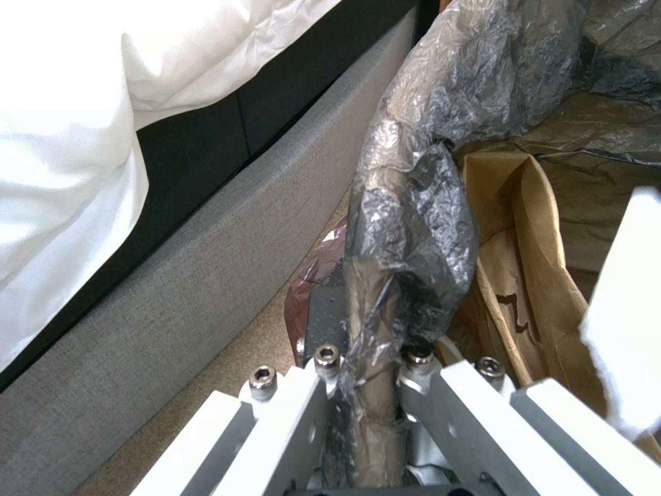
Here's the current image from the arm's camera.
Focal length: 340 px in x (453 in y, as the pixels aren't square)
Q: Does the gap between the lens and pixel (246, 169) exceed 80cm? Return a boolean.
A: false
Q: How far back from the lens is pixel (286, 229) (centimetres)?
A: 66.9cm
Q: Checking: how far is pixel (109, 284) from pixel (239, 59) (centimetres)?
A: 25.0cm
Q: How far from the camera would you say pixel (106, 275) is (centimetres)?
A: 38.2cm
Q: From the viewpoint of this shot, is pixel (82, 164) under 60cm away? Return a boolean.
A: true
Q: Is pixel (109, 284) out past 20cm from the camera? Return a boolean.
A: true
